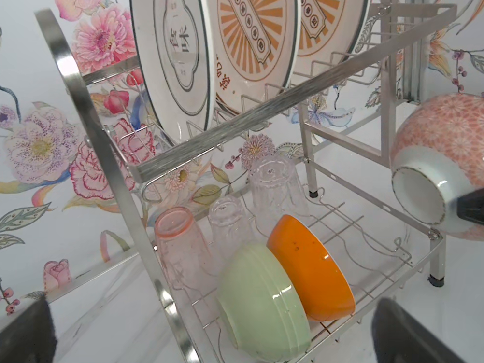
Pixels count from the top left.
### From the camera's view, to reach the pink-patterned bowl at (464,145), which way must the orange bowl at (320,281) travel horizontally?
right

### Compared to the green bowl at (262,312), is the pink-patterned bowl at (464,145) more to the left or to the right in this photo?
right

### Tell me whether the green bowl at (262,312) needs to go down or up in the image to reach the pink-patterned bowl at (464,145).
up

